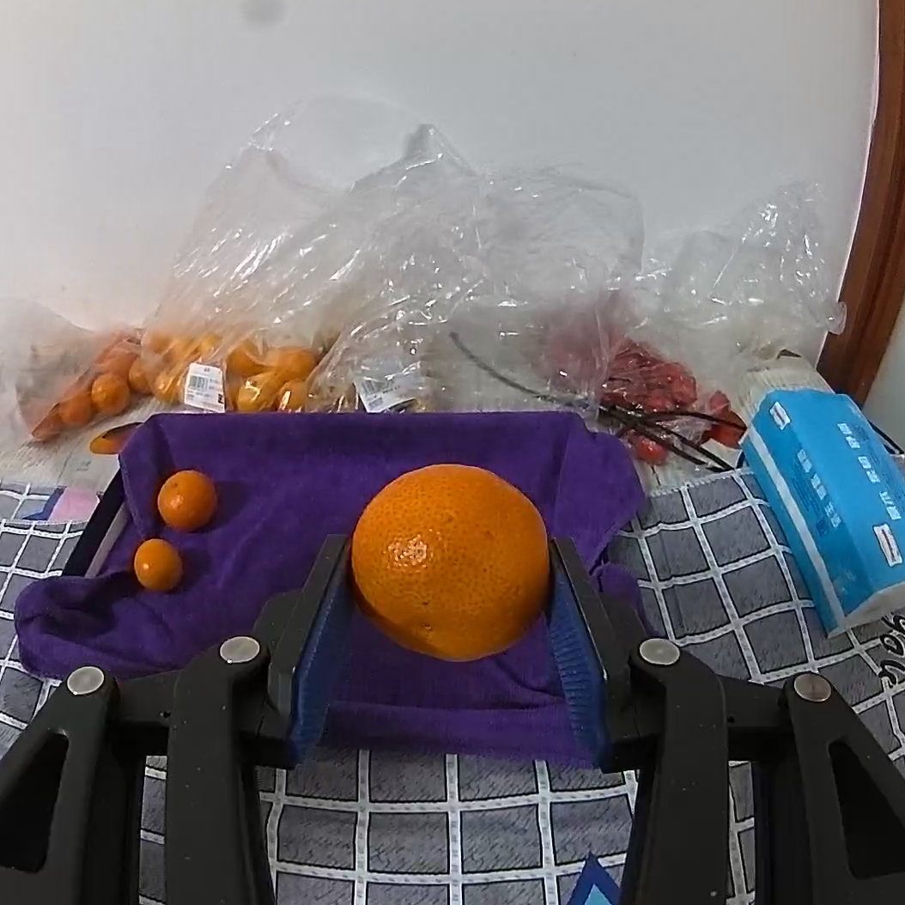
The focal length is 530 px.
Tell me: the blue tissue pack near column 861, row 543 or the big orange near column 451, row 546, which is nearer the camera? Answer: The big orange.
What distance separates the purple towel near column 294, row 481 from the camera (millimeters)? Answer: Close to 355 mm.
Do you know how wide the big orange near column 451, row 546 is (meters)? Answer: Close to 0.039 m.
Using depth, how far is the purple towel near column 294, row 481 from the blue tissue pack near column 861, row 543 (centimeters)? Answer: Somewhere around 35.8 cm.
